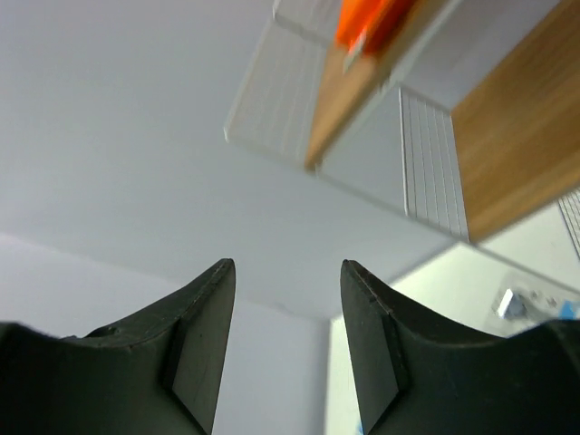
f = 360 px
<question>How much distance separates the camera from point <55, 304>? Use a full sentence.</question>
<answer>Point <55, 304> has a depth from the camera of 32.8 inches.</answer>
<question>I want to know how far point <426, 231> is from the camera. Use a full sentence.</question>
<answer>Seen from the camera, point <426, 231> lies at a depth of 26.9 inches.</answer>
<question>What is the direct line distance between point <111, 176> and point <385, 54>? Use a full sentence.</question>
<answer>In the real scene, point <111, 176> and point <385, 54> are separated by 22.9 inches, point to point.</answer>
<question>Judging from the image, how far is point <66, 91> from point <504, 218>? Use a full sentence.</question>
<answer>The segment joining point <66, 91> and point <504, 218> has a length of 22.4 inches.</answer>
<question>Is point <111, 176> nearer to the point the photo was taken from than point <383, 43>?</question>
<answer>No</answer>
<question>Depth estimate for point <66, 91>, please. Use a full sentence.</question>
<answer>Point <66, 91> has a depth from the camera of 19.9 inches.</answer>
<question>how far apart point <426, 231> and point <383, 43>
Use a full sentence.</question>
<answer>A string stretched from point <426, 231> to point <383, 43> would measure 21.1 inches.</answer>
